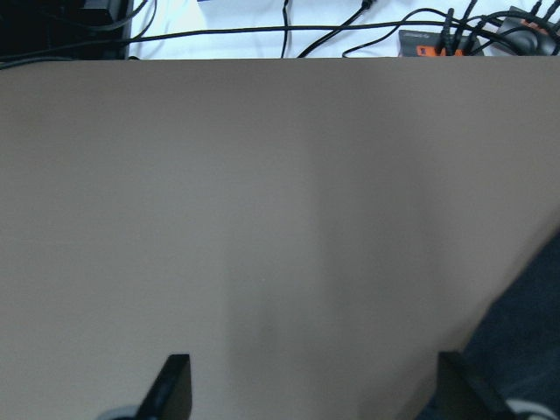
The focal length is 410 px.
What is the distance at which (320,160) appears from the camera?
1.087 ft

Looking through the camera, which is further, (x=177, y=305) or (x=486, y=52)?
(x=486, y=52)

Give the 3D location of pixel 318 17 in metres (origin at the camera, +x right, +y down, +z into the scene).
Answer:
(0.045, -0.231, 0.484)

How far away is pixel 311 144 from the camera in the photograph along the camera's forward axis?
0.337 m

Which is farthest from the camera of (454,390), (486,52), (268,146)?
(486,52)

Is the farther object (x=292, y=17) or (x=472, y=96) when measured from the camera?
(x=292, y=17)

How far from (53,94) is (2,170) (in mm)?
78

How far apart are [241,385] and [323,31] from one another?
392mm

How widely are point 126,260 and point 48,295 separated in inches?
2.15

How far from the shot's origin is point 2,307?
270 millimetres

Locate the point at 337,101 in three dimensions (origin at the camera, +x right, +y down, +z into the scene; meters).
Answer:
(0.050, -0.096, 0.356)

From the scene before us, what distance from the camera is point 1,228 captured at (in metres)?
0.293

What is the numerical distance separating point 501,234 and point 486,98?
0.434 feet

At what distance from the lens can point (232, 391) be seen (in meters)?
0.257

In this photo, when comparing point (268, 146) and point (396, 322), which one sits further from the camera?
point (268, 146)

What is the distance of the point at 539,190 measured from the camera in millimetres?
335

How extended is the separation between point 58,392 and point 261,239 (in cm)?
16.2

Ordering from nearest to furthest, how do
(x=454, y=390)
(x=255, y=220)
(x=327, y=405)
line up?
(x=454, y=390) → (x=327, y=405) → (x=255, y=220)

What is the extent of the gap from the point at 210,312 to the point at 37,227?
0.142 meters

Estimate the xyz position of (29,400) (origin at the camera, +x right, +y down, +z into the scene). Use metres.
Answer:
(-0.155, 0.116, 0.249)

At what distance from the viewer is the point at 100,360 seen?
0.260m

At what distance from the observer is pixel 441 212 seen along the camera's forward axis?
0.319 m

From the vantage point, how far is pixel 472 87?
373 millimetres
